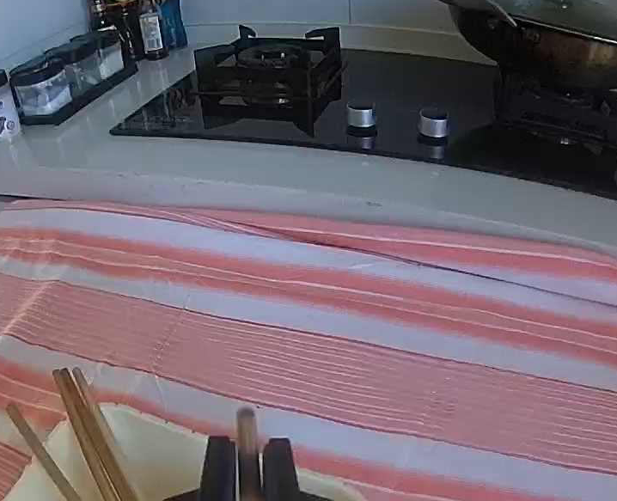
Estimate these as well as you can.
The Euclidean distance from the surface at (475, 466) to the surface at (295, 339) measures 183 mm.
Checking the surface at (475, 466) against the surface at (352, 394), the one with less depth is the surface at (475, 466).
The nearer to the camera, of the surface at (373, 484) and the surface at (593, 294), is the surface at (373, 484).
